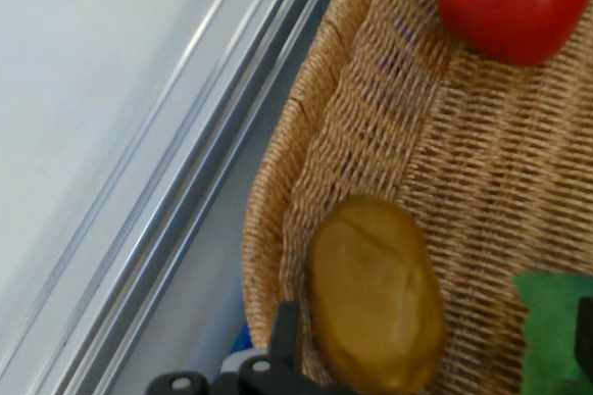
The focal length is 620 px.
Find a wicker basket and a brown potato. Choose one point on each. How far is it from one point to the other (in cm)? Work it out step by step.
Wicker basket: at (474, 171), depth ~ 31.6 cm
Brown potato: at (376, 293), depth ~ 24.8 cm
Difference in the image plane ~ 7.7 cm
Depth difference = 31.6 - 24.8 = 6.8 cm
Distance = sqrt(difference in the image plane**2 + depth difference**2) = sqrt(7.7**2 + 6.8**2) = 10.3 cm
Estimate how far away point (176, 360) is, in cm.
39.0
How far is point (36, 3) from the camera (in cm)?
41.0
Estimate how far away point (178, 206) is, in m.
0.403
